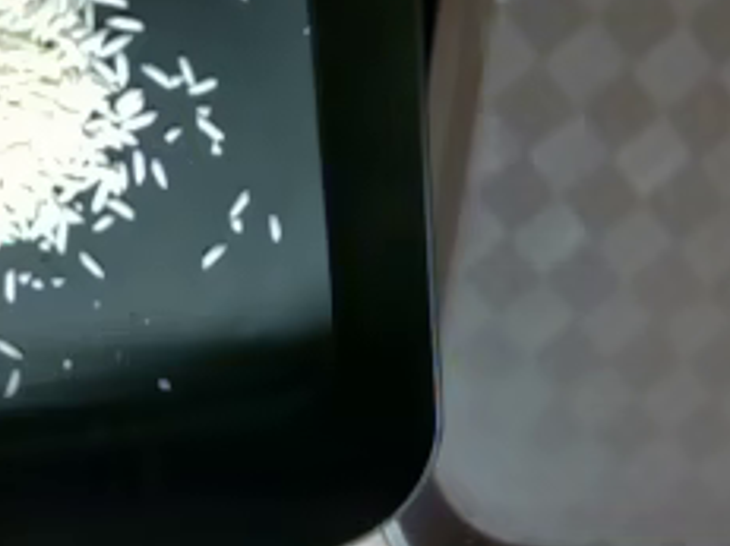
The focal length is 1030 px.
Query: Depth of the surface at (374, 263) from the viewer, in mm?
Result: 193 mm
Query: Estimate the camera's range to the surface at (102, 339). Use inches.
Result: 7.9 in
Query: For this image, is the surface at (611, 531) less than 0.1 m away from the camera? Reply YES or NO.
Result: NO
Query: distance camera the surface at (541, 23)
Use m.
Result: 0.200 m
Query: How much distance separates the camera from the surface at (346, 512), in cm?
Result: 18.7 cm
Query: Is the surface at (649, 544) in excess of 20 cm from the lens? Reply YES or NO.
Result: YES
